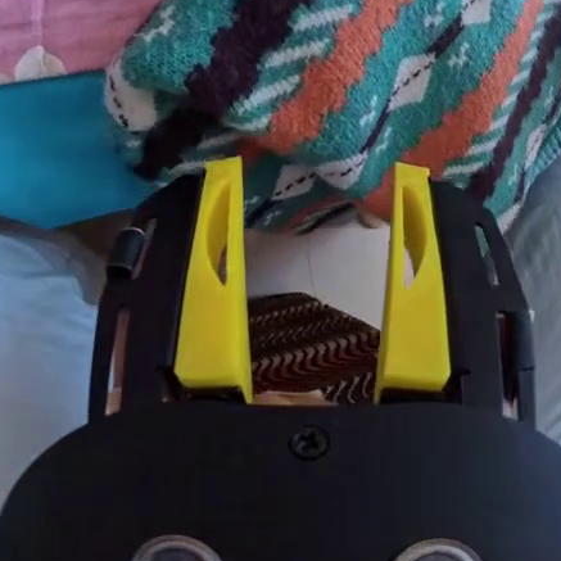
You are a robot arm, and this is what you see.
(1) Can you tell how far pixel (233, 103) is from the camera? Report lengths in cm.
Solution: Pixel (233, 103) sits about 16.6 cm away.
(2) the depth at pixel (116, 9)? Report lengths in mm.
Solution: Around 165 mm.
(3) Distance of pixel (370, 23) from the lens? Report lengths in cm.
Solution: Depth: 16.8 cm.
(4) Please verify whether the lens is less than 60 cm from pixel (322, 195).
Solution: yes
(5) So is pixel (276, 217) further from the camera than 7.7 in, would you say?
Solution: yes
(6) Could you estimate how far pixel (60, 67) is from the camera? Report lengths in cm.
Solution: 17.0 cm, roughly.
